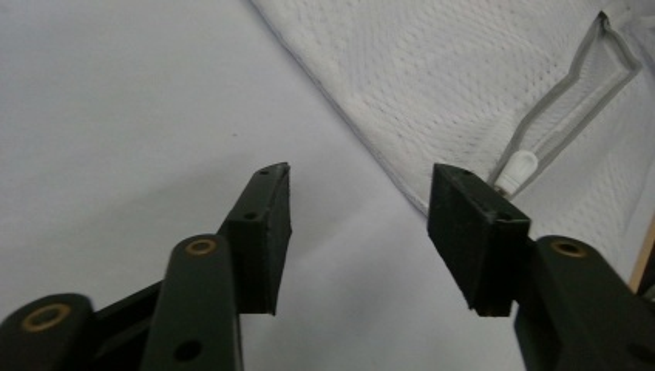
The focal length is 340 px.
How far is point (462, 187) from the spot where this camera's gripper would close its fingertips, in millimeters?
37

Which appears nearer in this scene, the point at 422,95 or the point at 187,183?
the point at 187,183

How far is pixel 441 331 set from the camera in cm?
13.5

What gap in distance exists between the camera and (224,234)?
0.239 ft

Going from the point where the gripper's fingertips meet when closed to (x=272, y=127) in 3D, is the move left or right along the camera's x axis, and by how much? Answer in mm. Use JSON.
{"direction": "left", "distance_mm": 31}

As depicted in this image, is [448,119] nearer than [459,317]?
No

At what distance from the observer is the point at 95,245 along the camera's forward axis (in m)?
0.10

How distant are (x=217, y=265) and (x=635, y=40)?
1.169 feet

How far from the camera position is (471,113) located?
172mm

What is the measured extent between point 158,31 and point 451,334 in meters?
0.17

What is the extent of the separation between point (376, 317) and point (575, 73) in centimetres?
20.6

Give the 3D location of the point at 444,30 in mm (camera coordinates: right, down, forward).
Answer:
(62, -83, 179)

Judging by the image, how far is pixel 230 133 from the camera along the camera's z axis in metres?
0.12

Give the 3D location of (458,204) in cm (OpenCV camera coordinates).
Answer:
(3.2, 0.5, 8.4)

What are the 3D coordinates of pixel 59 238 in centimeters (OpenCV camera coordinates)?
(-7.8, 1.5, 9.7)

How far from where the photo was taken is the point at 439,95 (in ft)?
0.55

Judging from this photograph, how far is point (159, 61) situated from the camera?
12.3 centimetres

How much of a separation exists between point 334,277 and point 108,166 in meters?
0.09

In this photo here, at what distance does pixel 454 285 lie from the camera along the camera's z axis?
0.14m

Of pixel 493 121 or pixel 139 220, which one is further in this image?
pixel 493 121

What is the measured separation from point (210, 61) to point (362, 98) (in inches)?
2.52

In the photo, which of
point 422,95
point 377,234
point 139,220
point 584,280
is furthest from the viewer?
point 422,95

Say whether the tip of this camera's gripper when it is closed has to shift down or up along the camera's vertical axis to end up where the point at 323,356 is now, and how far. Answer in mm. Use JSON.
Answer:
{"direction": "down", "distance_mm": 57}

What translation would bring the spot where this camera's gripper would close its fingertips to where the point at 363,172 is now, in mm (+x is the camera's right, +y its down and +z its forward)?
(5, -8, 30)

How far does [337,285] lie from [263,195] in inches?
2.26

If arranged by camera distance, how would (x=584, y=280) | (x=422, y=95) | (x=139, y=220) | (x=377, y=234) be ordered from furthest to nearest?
(x=422, y=95)
(x=377, y=234)
(x=139, y=220)
(x=584, y=280)

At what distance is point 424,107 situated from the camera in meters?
0.16
